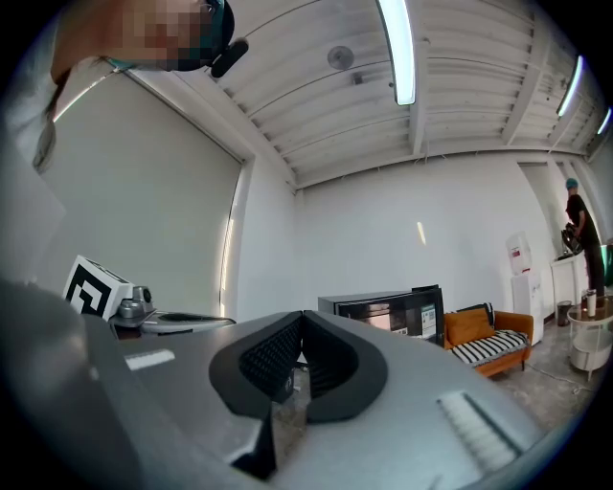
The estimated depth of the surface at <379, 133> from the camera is 1.49 m.
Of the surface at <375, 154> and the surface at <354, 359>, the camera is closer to the surface at <354, 359>.
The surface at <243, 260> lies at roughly 1.19 m from the camera.
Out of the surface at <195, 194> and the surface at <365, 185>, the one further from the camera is the surface at <365, 185>.
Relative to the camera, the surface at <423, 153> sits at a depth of 1.44 m.
